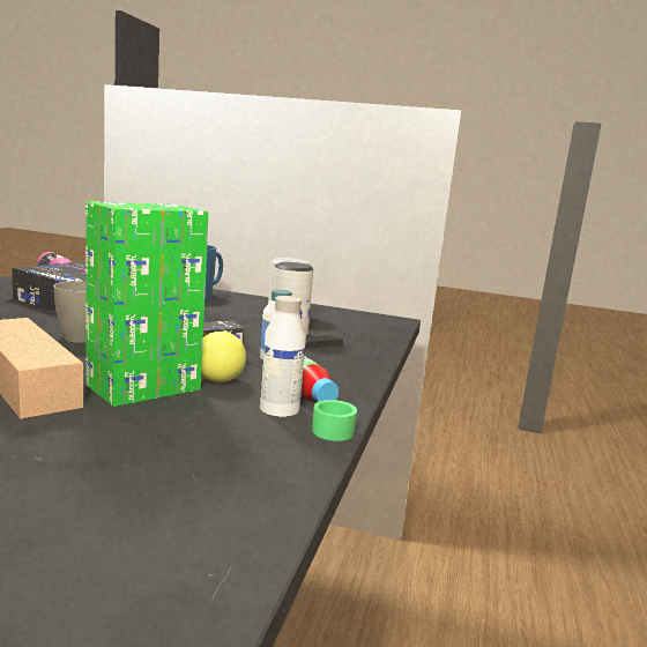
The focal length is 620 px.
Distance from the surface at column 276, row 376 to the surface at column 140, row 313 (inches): 6.7
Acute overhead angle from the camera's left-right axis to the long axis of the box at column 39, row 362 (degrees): 50
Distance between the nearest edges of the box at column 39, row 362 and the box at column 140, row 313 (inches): 1.1
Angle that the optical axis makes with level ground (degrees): 14
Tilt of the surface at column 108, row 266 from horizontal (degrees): 90
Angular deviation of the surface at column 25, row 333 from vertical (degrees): 90
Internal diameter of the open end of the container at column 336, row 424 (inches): 1.5
